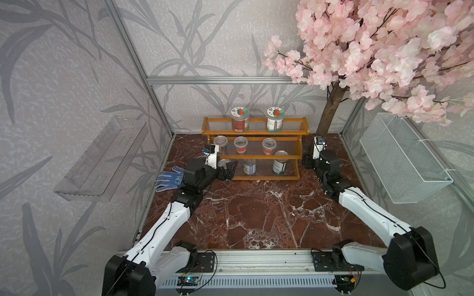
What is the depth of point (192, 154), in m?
1.122
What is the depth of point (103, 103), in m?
0.708
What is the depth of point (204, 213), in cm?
88.6
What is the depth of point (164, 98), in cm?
106.6
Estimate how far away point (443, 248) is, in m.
0.638
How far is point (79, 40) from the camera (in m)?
0.610
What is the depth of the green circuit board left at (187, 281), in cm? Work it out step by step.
Opposite edges: (177, 281), (197, 281)
Actual size ~ 7.9 cm
Apparent size = 197 - 177 = 20 px
Focal length ~ 180 px
Depth = focal length * actual size / apparent size = 180 * 7.9 / 20 = 71.1 cm
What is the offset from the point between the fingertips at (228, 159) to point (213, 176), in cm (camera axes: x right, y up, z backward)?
-4.5, -5.8, 10.2
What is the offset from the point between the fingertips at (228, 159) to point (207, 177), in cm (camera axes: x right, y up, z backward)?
-6.2, -5.7, 12.0
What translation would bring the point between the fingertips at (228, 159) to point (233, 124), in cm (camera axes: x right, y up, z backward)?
1.6, 15.5, -3.2
